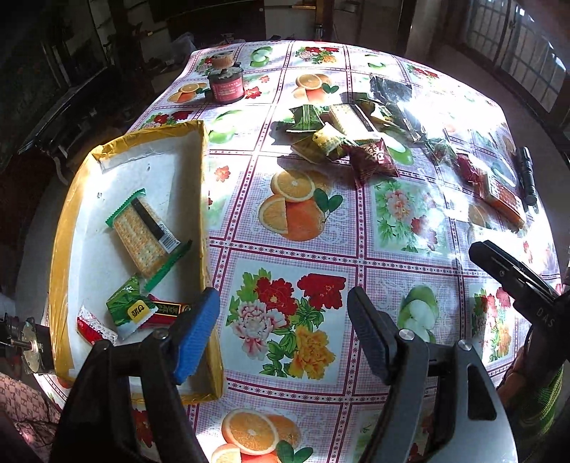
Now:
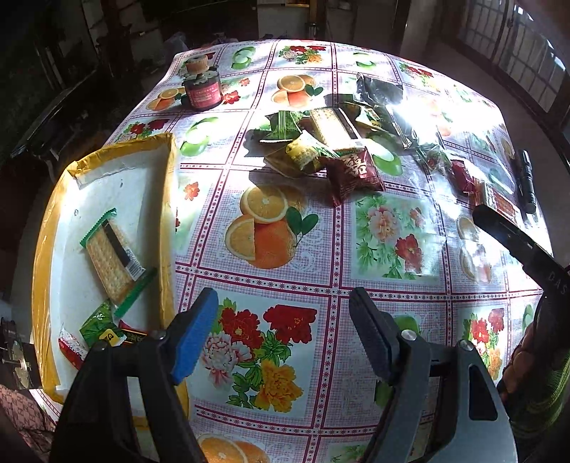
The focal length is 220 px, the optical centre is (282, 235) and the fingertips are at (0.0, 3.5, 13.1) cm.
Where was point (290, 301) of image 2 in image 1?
[321, 270]
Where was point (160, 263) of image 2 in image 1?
[201, 232]
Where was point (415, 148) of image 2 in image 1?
[424, 142]
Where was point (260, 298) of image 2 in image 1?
[294, 267]
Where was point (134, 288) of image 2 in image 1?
[167, 261]
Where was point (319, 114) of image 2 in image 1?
[338, 109]
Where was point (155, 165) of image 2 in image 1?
[184, 151]
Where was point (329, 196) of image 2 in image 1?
[351, 179]
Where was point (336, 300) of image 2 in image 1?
[362, 269]
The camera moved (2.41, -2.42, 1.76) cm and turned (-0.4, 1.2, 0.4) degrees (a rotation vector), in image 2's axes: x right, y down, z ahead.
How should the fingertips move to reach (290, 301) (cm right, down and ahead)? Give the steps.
Match in image 1: (321, 270)
Lens distortion: small
With the camera's turn undone = (321, 270) rotated by (0.4, -1.2, -0.4) degrees = (316, 268)
Disparity in y = 268 - 301 = -33 px
Pixels from centre = 268 - 235 = 33 px
Depth = (focal length · move down - pixels from centre · move ahead) / disparity = (220 · (-2.42) - 33 · 1.76) / (-33) = (-532.4 - 58.08) / (-33) = -590.48 / (-33) = 17.9 cm
Right of the camera ≈ 0.6 cm
Down from the camera ≈ 5.6 cm
Offset = (right, down, depth) - fingertips = (0.6, 5.6, 17.9) - (0.0, 3.5, 13.1) = (0.6, 2.1, 4.8) cm
Is that point where the fingertips would close? no
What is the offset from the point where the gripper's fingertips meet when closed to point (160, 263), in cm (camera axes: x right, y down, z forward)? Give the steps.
Match in image 1: (201, 232)
Lens distortion: too large to triangulate
Depth ≈ 14.5 cm
Right of the camera ≈ -9.1 cm
Down from the camera ≈ 2.1 cm
Offset = (right, down, depth) - fingertips = (-9.1, 2.1, 14.5) - (0.0, 3.5, 13.1) = (-9.1, -1.4, 1.4) cm
Is that point where the fingertips would close? no
